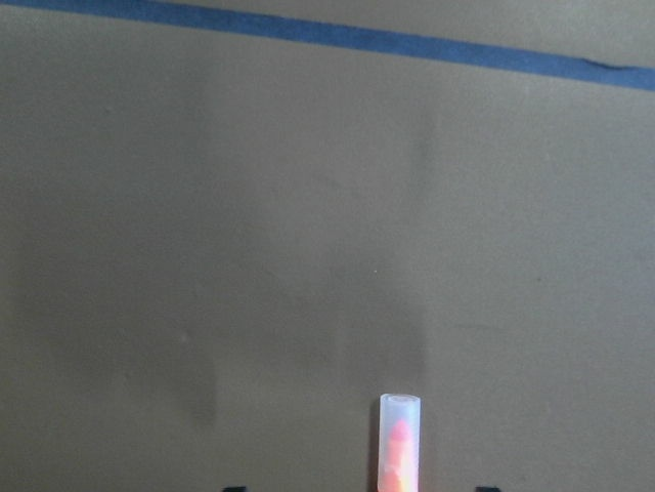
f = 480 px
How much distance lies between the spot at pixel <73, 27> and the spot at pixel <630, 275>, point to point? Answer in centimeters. 26.0
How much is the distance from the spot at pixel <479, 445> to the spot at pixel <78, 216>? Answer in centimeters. 19.0
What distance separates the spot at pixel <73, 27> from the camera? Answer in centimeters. 20.7
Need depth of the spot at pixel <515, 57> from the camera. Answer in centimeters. 20.3
